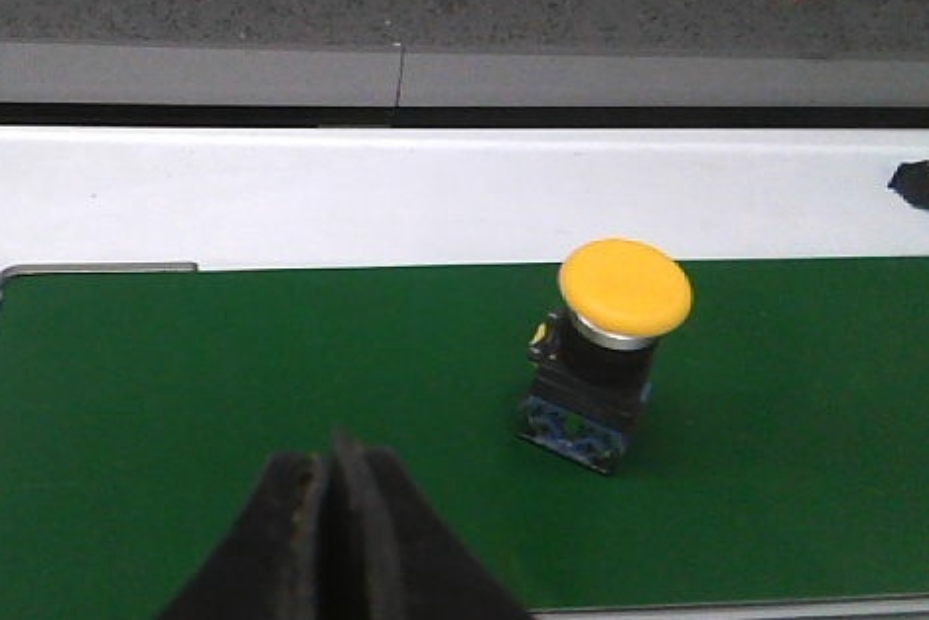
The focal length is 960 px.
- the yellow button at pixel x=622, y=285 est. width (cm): 3.9
